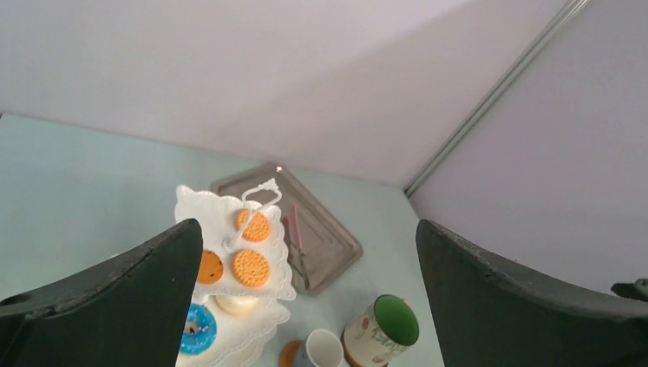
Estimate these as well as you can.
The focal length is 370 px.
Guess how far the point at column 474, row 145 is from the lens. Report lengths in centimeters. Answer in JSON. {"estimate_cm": 115.0}
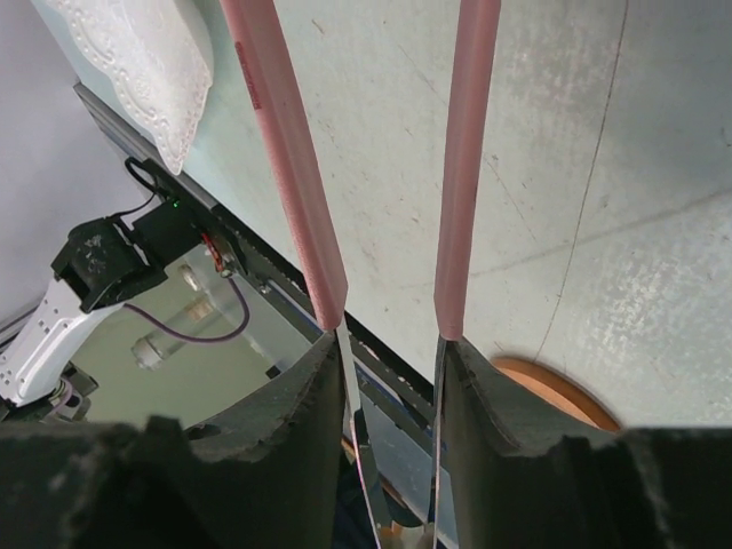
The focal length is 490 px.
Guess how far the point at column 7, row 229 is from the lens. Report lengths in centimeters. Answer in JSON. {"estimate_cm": 78.5}
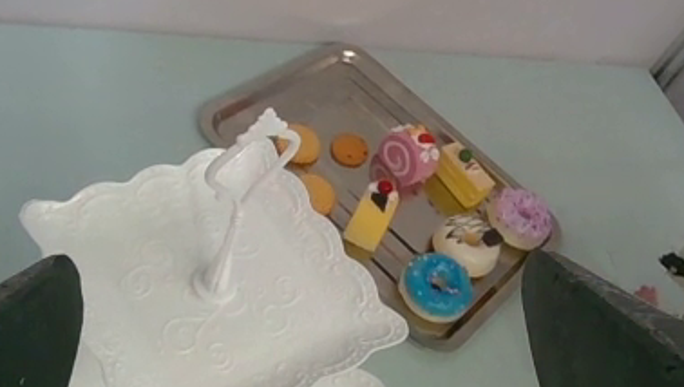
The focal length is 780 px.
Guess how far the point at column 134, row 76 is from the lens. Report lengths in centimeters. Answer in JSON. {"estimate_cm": 81.2}
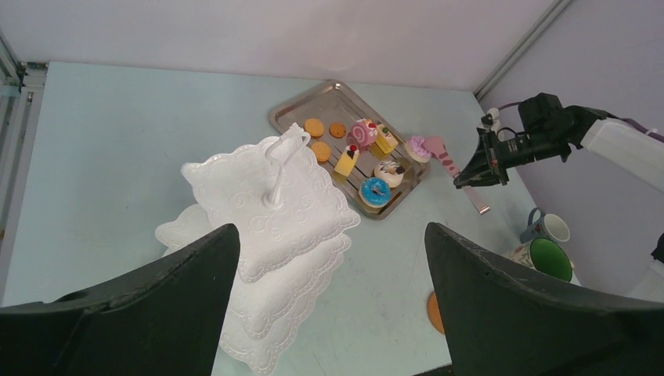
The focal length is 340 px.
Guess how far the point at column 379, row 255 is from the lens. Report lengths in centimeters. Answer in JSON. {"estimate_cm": 67.9}
